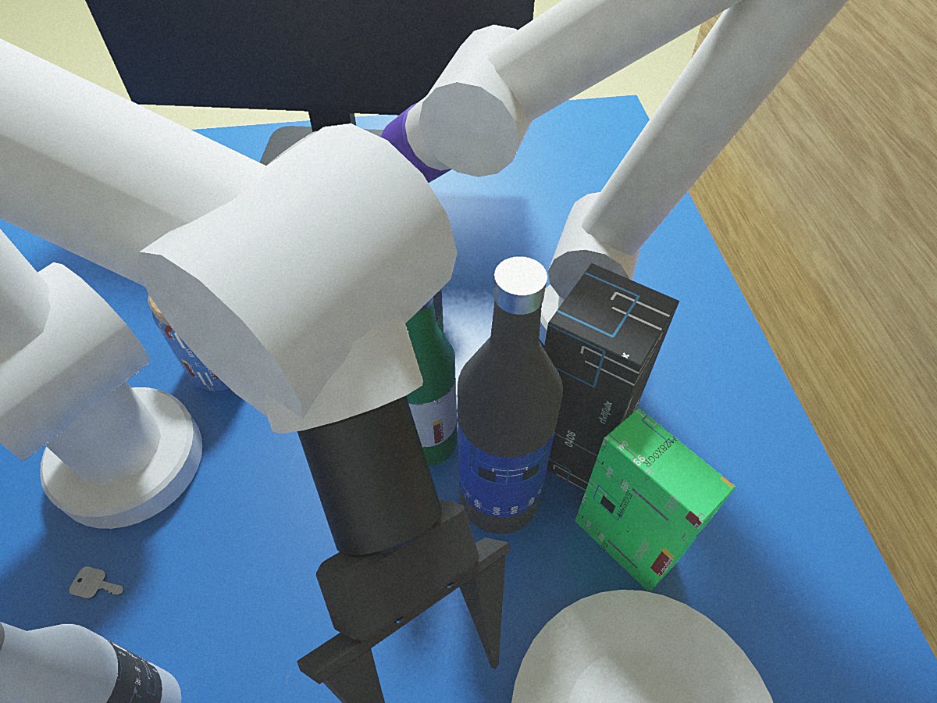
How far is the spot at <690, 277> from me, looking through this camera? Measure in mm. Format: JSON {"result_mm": 780}
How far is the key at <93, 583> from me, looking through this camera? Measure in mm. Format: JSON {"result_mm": 555}
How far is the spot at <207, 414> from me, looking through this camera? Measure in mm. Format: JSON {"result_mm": 662}
